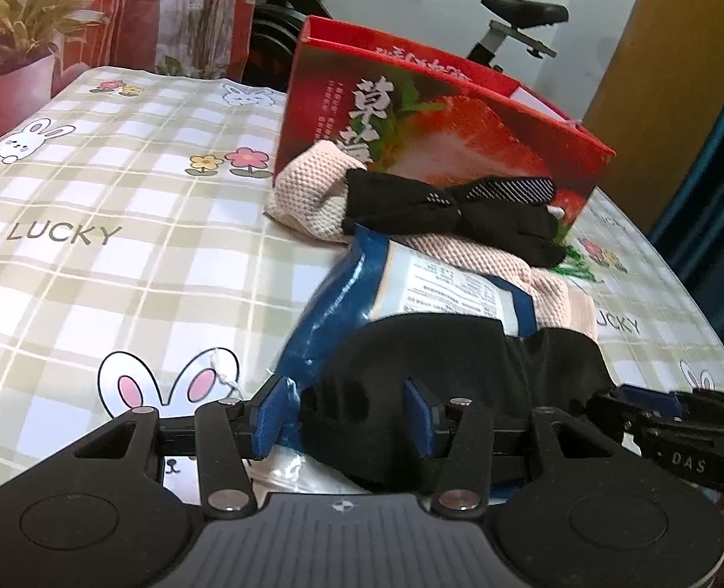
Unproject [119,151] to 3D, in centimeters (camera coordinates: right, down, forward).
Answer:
(-22.3, -13.3, 29.6)

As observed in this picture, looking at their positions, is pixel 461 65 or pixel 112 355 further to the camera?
pixel 461 65

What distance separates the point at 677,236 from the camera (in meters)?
0.74

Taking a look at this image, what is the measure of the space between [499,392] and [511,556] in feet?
0.49

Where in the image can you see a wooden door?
(666, 68)

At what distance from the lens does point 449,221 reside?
0.848ft

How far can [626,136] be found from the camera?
67.6 cm

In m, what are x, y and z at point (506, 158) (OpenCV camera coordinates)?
(0.125, -0.116, 0.307)

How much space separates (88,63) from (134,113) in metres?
0.24

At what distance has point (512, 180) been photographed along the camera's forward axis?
27.0 cm

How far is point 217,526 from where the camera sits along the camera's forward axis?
2.00 inches

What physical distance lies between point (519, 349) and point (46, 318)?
0.886ft

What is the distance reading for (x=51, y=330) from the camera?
6.47 inches

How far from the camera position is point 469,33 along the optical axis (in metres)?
1.09

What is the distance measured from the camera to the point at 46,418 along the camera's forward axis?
13.4 cm

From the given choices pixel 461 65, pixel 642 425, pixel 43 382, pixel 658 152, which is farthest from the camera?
pixel 658 152

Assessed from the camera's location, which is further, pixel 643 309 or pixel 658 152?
pixel 658 152

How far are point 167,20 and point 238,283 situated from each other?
0.68 meters
